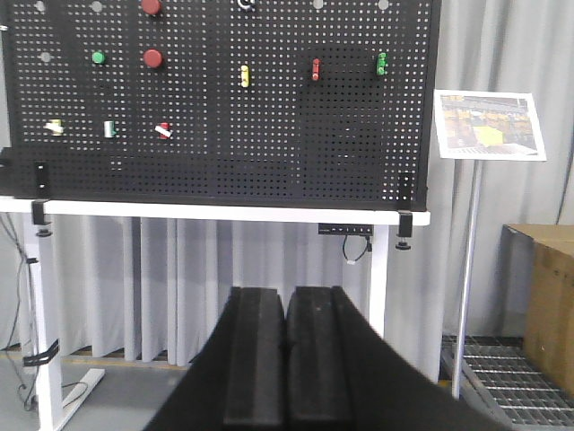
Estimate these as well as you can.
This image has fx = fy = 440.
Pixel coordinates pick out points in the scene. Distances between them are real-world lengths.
The spot at pixel (x=76, y=23) and the spot at pixel (x=350, y=221) are 76.9 cm apart.
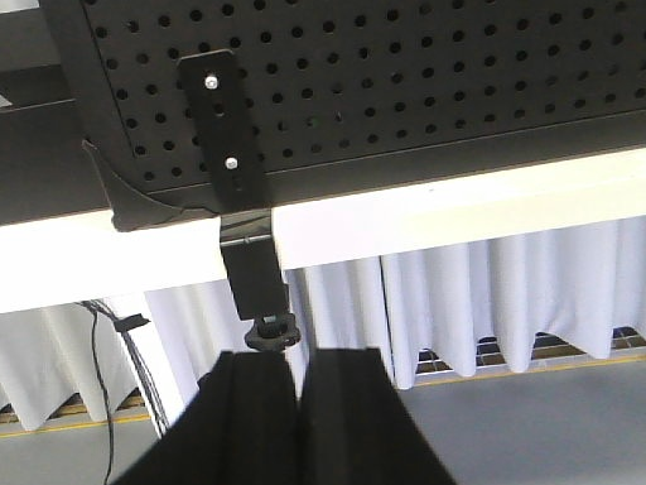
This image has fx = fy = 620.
The spot at pixel (x=607, y=178) and the spot at pixel (x=367, y=126) are 13.4 cm apart.
